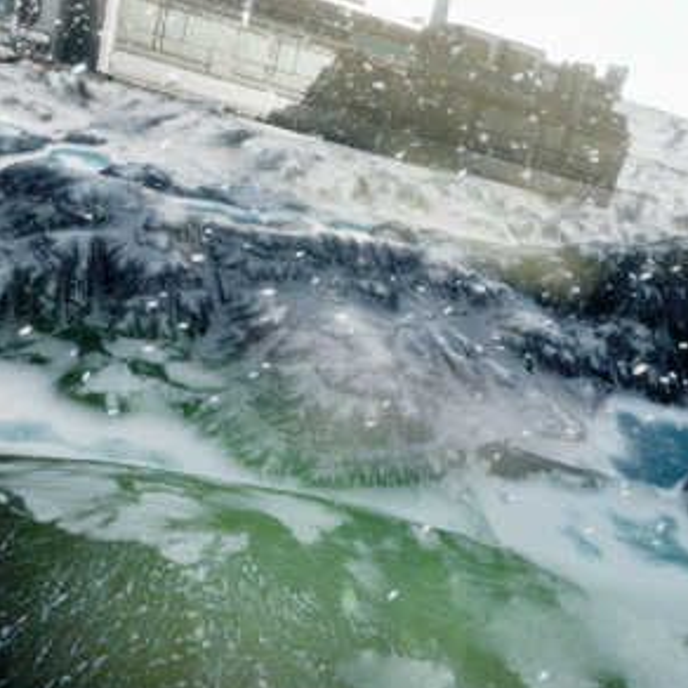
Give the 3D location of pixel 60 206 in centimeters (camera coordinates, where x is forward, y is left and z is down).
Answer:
(1149, 402, -204)

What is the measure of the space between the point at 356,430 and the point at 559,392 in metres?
4.76

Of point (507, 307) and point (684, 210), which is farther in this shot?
point (684, 210)

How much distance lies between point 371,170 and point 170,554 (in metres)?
20.7

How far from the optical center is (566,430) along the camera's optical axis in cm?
1111

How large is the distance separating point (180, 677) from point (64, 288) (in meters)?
6.59

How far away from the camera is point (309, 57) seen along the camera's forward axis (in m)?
25.2

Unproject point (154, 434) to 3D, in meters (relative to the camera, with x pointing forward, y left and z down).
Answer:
(8.97, 2.07, 0.99)

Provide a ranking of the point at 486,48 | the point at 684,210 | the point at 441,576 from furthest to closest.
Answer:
the point at 684,210, the point at 486,48, the point at 441,576

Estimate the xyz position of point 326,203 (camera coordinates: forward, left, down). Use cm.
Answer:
(2074, 39, -389)

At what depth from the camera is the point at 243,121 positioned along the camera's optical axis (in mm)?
25469

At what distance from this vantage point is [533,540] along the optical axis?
868 cm

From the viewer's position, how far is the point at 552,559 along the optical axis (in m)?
8.33

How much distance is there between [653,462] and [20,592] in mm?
9460

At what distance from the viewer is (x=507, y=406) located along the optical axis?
440 inches

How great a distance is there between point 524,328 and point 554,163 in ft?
52.2

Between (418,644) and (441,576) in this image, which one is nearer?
(418,644)

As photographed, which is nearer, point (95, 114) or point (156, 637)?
point (156, 637)

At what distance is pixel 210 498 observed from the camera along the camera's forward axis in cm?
632

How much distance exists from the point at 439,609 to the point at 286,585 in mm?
1624

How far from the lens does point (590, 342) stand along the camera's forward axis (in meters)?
14.3

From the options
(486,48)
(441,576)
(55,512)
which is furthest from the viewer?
(486,48)

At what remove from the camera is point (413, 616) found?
19.8 feet
